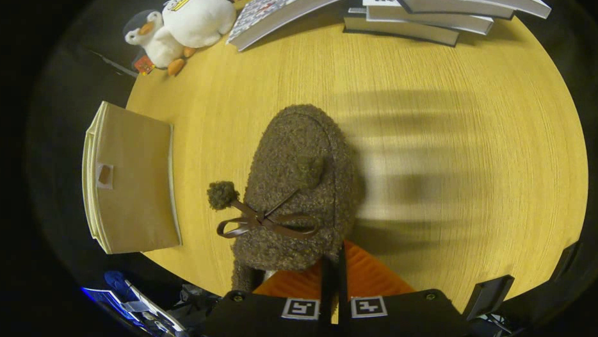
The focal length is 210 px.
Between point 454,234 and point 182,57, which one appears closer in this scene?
point 454,234

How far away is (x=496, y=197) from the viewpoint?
0.155 meters

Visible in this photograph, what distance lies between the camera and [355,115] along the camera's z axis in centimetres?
23.2

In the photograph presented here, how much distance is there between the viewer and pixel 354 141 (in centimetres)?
22.9

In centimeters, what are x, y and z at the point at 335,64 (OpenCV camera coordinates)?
(4.4, -16.2, 25.0)

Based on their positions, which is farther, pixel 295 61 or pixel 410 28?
pixel 295 61

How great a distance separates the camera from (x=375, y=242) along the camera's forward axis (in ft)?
0.680

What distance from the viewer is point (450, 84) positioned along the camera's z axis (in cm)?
18.7

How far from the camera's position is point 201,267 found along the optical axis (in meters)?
0.308

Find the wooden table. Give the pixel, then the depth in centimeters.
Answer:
[463, 146], 17.9 centimeters

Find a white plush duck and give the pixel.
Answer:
(184, 24)

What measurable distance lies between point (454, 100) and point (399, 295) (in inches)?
9.45

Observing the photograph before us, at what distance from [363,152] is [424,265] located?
16.8cm

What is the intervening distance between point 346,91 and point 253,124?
0.137m

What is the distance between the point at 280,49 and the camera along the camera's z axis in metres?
0.289

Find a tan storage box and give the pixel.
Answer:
[130, 184]

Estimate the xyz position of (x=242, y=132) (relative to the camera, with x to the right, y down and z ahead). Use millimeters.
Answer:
(-82, -59, 293)

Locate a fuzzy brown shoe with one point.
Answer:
(296, 178)

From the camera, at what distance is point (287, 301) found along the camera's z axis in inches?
2.78

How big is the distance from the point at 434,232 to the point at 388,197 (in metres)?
0.071

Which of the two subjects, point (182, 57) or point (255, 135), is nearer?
point (255, 135)
